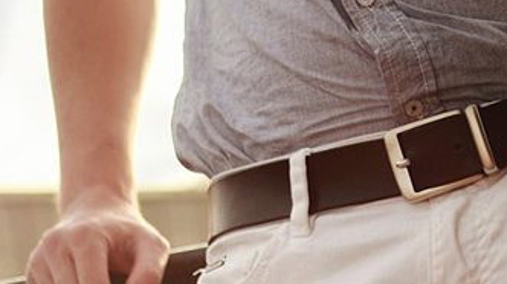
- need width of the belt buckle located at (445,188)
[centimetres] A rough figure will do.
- Something like 5 cm.
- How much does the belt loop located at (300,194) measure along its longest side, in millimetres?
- Estimated 56 mm.
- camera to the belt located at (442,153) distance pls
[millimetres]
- Somewhere near 1255 mm.
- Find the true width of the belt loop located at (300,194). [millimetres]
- Probably around 12 mm.
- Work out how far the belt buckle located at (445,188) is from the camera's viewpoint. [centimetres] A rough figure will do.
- 126 cm, roughly.
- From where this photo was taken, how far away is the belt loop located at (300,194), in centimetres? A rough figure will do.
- I'd say 128 cm.
